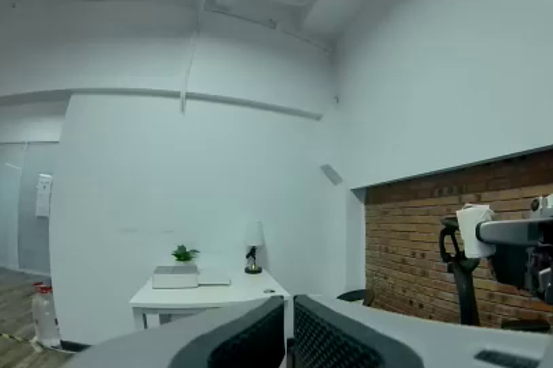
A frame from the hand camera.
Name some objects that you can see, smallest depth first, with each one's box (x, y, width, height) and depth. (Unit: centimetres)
white box: [152, 263, 46, 26], 103.9 cm
white box: [198, 269, 33, 18], 118.7 cm
black chair: [337, 289, 38, 18], 130.4 cm
green potted plant: [171, 244, 29, 19], 132.2 cm
white table lamp: [245, 221, 19, 53], 149.1 cm

